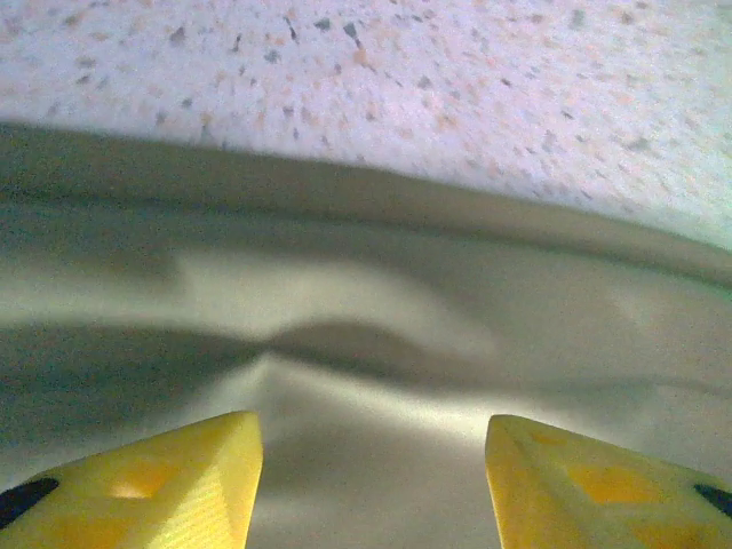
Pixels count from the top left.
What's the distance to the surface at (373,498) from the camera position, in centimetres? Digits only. 13.6
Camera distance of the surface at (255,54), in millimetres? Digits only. 98
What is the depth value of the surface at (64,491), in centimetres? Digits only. 6.2
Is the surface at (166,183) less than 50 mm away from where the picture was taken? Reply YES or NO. NO
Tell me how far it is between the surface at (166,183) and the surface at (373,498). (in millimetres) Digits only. 107
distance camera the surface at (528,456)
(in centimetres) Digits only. 7.1
